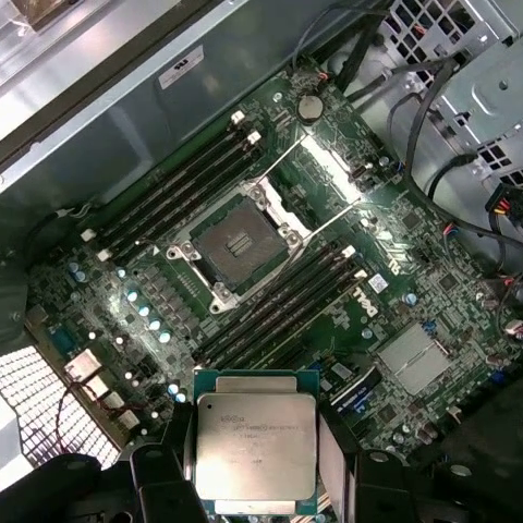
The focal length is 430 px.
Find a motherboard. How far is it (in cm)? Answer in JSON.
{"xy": [275, 247], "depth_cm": 34.5}
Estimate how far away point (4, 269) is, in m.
0.282
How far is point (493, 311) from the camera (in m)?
0.352
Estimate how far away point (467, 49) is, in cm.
29.8
